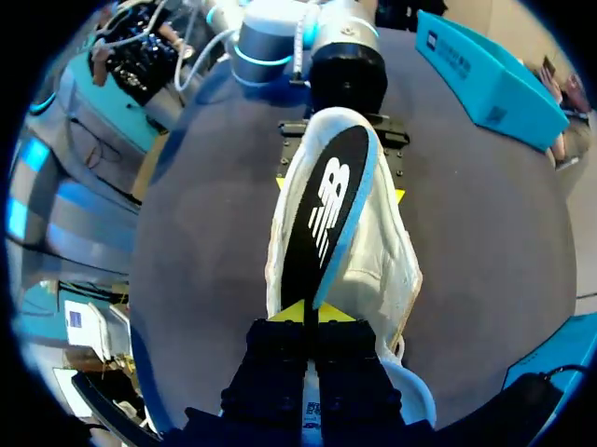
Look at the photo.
How much more distant from the viewpoint is the spot at (x=208, y=226) than the spot at (x=422, y=331), in cm? Answer: 7
Which object has the greater depth, the spot at (x=406, y=169) or the spot at (x=445, y=282)? Answer: spot at (x=406, y=169)
Need depth of the spot at (x=413, y=161) from the camera. Answer in cm. Answer: 22
Between the spot at (x=435, y=181) and the spot at (x=445, y=282), what's the distance, in cm? Answer: 13
